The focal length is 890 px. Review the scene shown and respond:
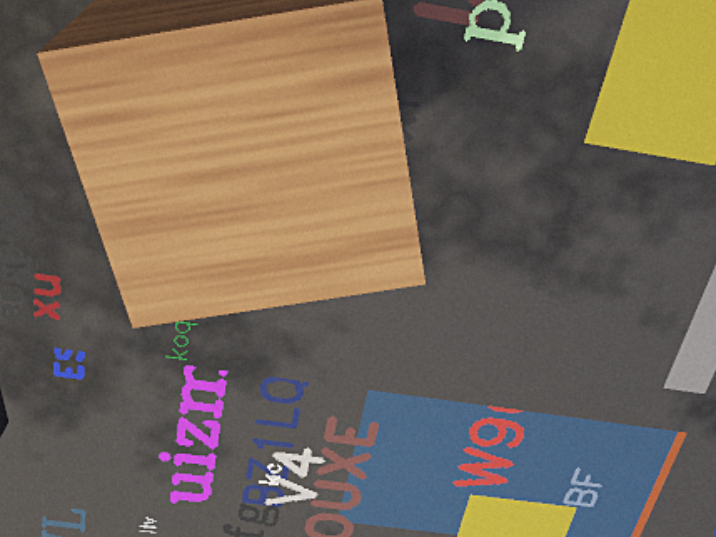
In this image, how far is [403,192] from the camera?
150mm

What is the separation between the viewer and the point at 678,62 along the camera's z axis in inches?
8.74

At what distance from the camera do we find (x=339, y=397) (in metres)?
0.274

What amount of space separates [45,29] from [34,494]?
154 mm

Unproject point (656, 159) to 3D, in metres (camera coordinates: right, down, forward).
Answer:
(0.080, -0.029, 0.235)

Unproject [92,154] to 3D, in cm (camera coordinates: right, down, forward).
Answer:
(-4.3, -1.9, 14.6)

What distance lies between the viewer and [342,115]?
0.143m

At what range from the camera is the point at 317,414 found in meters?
0.277

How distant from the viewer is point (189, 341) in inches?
10.34

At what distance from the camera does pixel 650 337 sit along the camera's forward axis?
26.4 centimetres

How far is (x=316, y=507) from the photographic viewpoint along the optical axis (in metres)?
0.296
